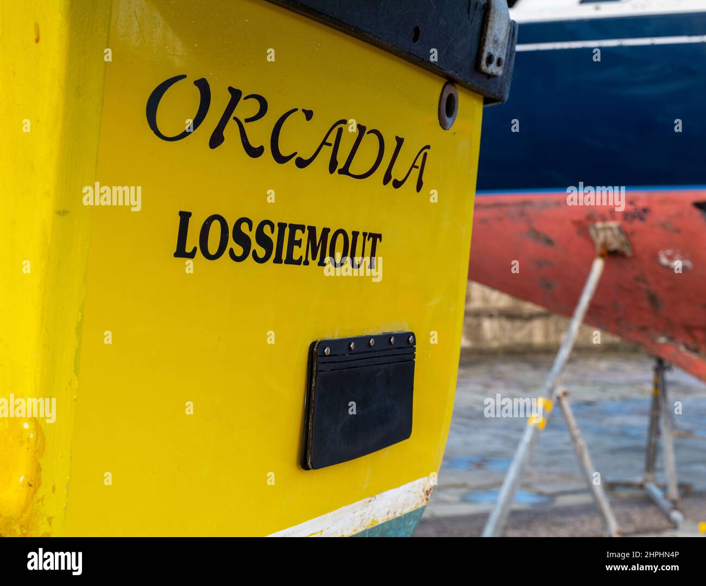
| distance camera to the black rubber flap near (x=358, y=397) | 254 cm. |
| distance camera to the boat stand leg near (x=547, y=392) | 505 cm. |
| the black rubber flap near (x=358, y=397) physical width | 24 cm. |
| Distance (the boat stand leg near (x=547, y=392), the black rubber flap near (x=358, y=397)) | 264 cm. |
